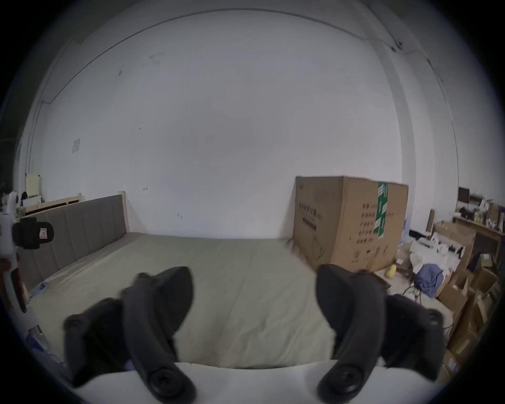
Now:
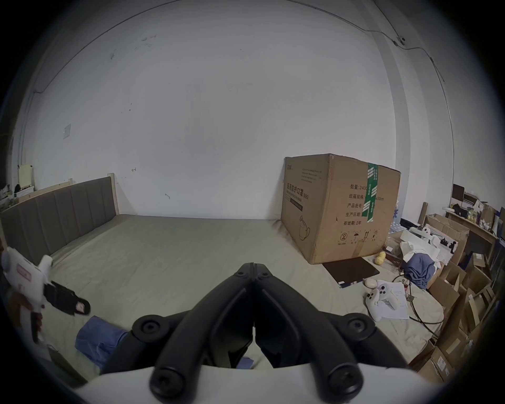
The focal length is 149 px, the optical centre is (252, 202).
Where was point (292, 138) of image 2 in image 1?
[302, 157]
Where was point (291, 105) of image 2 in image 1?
[300, 124]
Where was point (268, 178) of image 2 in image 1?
[280, 198]
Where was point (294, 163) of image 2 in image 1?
[306, 183]
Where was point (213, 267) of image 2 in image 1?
[231, 289]
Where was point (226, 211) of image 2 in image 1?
[239, 231]
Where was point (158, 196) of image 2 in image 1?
[170, 216]
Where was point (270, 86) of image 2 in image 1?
[279, 106]
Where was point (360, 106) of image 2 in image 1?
[365, 120]
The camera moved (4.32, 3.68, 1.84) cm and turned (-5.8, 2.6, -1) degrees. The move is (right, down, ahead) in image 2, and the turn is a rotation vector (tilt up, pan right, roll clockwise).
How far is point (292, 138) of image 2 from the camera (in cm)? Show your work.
Match in image 1: (302, 157)
Lens distortion: too large to triangulate
Depth by eye ~ 105.4 cm
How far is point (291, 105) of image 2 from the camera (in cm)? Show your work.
Match in image 1: (300, 124)
Lens distortion: too large to triangulate
Depth by eye ~ 97.8 cm
